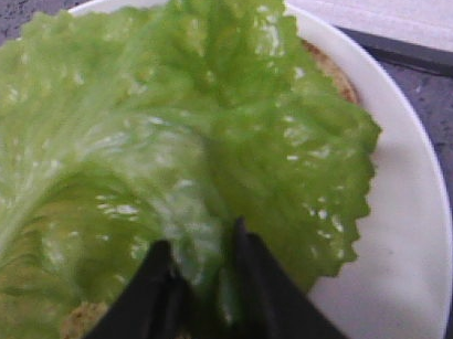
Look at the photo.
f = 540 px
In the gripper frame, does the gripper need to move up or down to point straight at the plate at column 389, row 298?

down

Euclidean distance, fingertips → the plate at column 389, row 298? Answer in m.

about 0.067 meters

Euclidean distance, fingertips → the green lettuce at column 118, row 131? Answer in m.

about 0.038 meters

